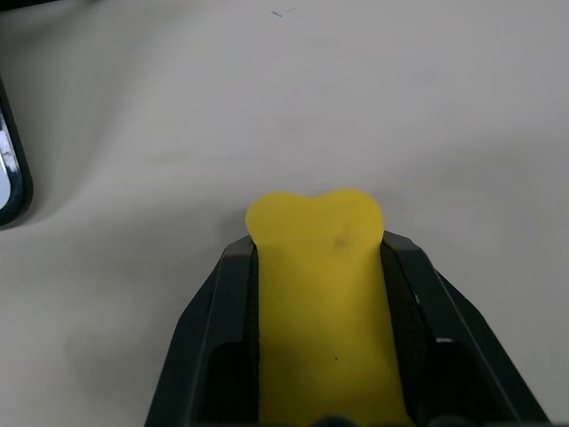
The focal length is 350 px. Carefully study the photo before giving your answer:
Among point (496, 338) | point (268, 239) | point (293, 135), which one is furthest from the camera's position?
point (293, 135)

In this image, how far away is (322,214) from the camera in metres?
0.093

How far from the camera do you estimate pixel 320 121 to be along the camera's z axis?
0.131 meters

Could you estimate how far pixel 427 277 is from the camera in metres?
0.070

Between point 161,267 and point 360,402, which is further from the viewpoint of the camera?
point 161,267

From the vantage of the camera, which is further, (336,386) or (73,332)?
(73,332)

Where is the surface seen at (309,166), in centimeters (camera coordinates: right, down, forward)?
(1.1, -1.6, 12.5)

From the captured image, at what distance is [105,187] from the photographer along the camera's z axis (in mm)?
119

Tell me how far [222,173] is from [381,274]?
6.6 cm

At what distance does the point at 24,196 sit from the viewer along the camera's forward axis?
0.107 m

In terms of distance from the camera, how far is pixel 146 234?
0.114 metres

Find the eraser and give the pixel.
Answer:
(318, 294)

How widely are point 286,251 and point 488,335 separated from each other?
0.046 m

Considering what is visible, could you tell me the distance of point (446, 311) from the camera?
0.210 ft

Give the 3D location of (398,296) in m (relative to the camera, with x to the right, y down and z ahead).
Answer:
(0.025, 0.018, 0.074)

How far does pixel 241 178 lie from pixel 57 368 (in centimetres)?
7.9

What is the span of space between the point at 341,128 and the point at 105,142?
8.5cm

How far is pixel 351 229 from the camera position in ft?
0.296
